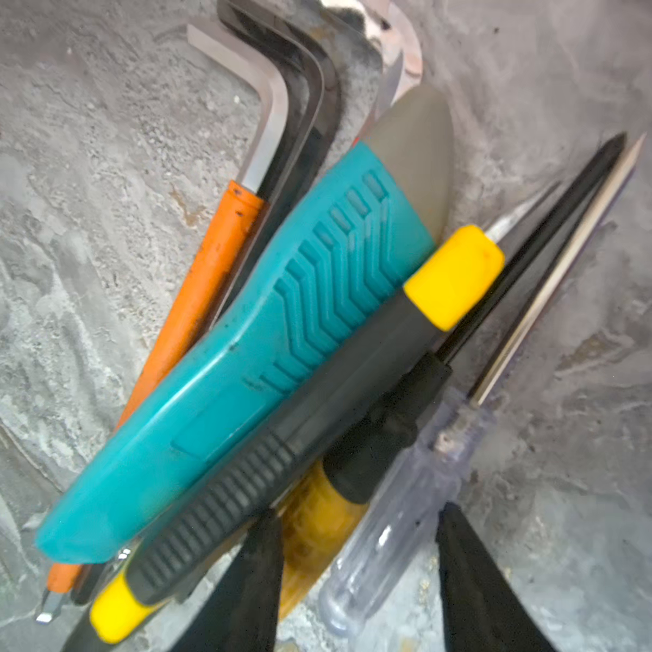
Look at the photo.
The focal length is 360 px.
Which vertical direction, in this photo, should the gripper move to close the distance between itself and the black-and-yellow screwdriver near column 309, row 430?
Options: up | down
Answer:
up
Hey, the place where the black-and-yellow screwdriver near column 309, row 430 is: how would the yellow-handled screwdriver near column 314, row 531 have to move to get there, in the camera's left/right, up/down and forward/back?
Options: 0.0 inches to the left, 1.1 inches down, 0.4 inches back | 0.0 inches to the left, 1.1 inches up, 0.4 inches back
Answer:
0.0 inches to the left, 1.1 inches up, 0.4 inches back
